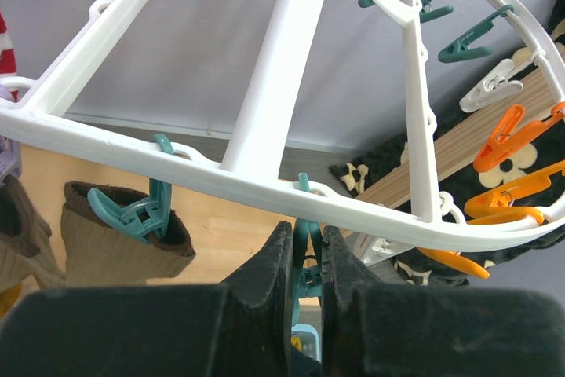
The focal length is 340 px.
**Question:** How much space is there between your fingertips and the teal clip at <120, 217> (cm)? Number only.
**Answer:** 8.6

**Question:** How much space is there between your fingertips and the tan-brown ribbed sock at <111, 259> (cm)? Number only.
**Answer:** 13.2

